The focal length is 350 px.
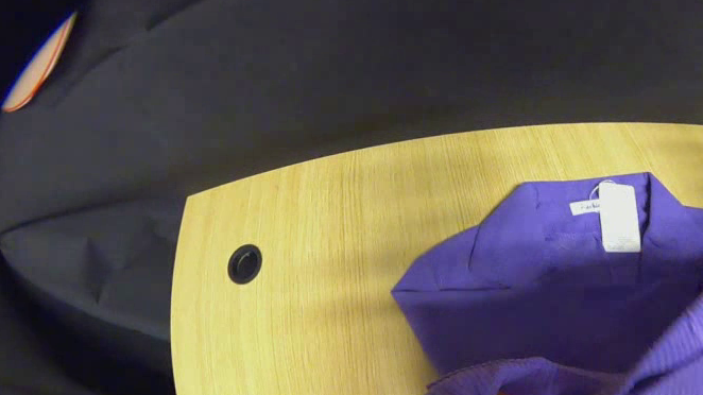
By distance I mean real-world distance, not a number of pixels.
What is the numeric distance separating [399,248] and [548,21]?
0.310 metres

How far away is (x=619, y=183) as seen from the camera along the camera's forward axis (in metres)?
0.324

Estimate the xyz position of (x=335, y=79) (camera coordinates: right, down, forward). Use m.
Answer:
(-0.025, -0.131, 0.319)

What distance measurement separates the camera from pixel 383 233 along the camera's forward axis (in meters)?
0.399

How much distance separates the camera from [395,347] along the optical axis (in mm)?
319

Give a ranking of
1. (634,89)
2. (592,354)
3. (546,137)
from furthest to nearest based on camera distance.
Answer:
(546,137) > (634,89) > (592,354)

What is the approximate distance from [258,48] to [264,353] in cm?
36.6

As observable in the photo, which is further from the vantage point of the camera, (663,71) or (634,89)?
(634,89)

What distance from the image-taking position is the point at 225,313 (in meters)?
0.419

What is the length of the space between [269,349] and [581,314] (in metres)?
0.363

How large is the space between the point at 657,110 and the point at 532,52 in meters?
0.246

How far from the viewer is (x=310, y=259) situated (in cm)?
41.4

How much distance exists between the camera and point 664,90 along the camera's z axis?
270 mm

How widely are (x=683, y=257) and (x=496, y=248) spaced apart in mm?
237

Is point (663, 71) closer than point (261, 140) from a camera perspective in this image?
Yes

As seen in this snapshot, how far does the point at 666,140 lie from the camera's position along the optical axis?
333 millimetres

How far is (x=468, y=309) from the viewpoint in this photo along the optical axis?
12.21 inches

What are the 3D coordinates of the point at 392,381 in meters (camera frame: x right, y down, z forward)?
(0.030, 0.211, 0.300)

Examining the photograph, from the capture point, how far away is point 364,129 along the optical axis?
413 millimetres

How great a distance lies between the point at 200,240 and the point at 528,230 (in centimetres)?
47.1

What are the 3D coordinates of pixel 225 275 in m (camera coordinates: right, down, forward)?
(-0.185, 0.110, 0.451)

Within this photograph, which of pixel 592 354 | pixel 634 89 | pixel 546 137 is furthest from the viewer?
pixel 546 137

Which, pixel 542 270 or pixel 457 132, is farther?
pixel 457 132
